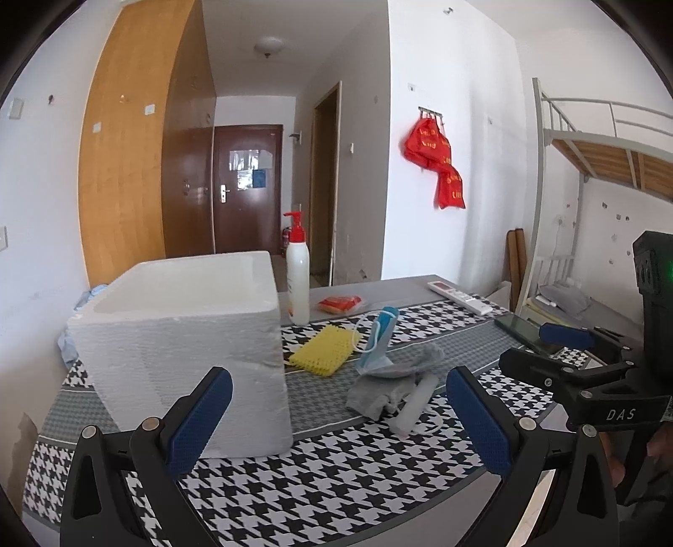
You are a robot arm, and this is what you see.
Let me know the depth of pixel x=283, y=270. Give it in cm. 327.0 centimetres
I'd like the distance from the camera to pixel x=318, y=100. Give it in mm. 2288 millimetres
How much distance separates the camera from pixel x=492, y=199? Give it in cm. 174.7 centimetres
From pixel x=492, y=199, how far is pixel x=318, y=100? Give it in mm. 2086 millimetres
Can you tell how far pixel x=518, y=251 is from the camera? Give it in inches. 79.1 inches
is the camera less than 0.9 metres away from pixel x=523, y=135 no
